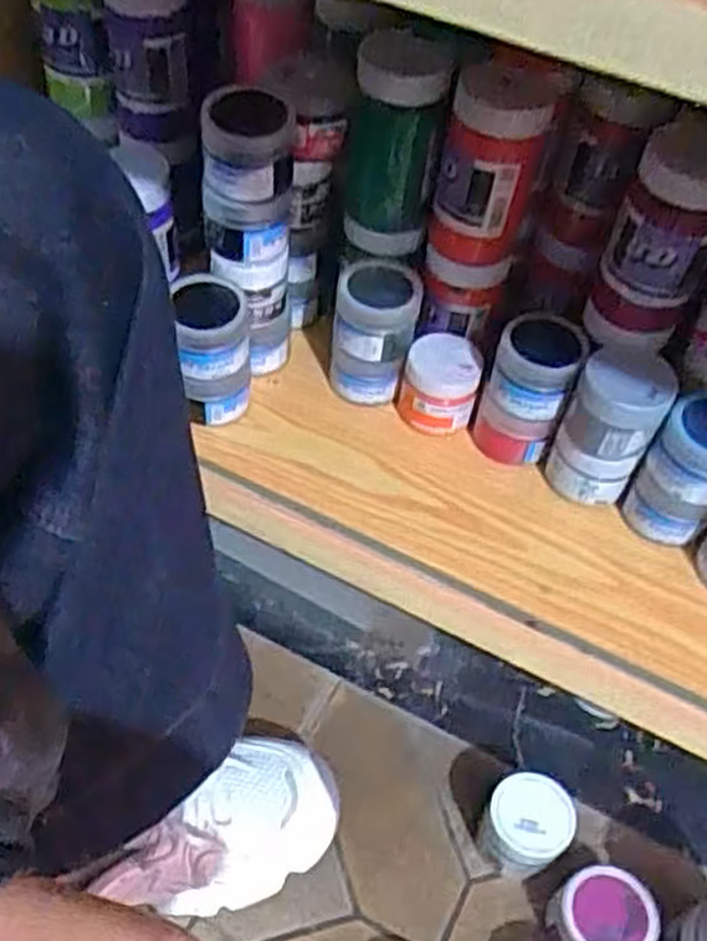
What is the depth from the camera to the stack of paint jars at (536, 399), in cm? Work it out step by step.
Opposite edges: (554, 315), (504, 464)
Physical size parallel to the image plane ≈ 11.3 cm
Apparent size = sqrt((554 - 504)^2 + (464 - 315)^2) = 157 px
Focal length ≈ 910 px
Depth = focal length * physical size / apparent size = 910 * 11.3 / 157 = 65.5 cm
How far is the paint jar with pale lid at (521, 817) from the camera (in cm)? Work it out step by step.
Opposite edges: (525, 771), (525, 877)
Physical size parallel to the image plane ≈ 7.2 cm
Apparent size = 877 - 771 = 106 px
Depth = focal length * physical size / apparent size = 910 * 7.2 / 106 = 61.8 cm
